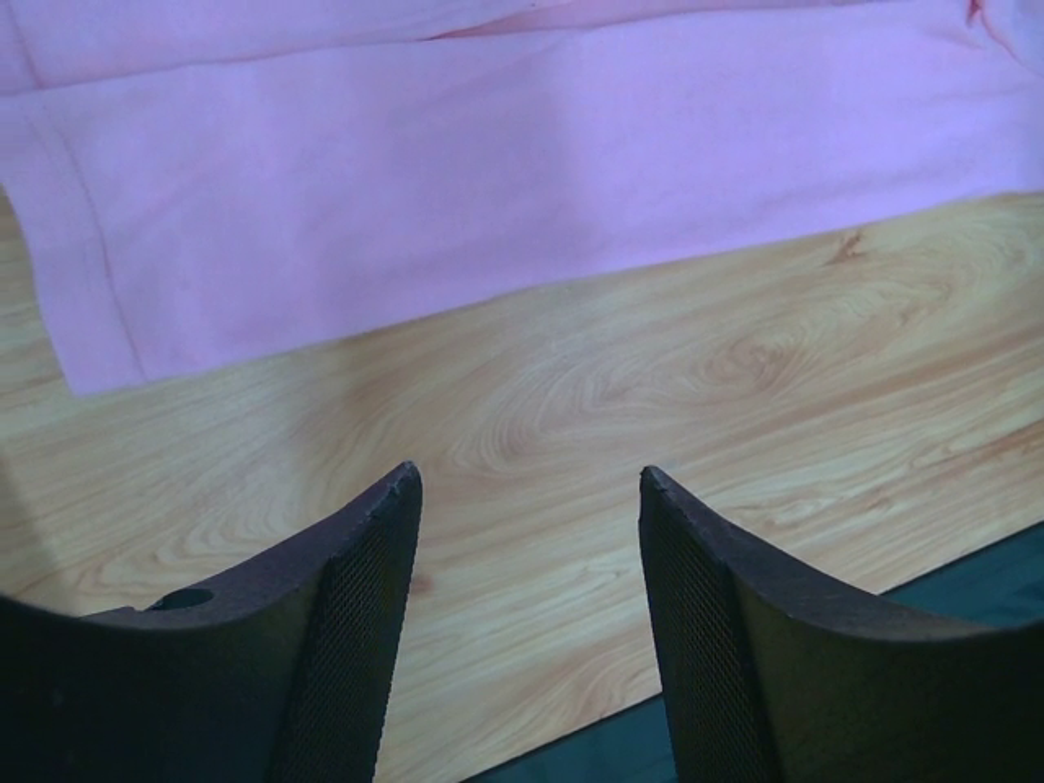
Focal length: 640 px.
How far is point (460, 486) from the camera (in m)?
0.29
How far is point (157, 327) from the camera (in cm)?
23.8
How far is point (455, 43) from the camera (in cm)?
24.1
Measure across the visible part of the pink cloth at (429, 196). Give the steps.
Physical size: about 42.0 cm
Edge pixels: (10, 196), (976, 196)
Apparent size = 976 - 10 = 966 px
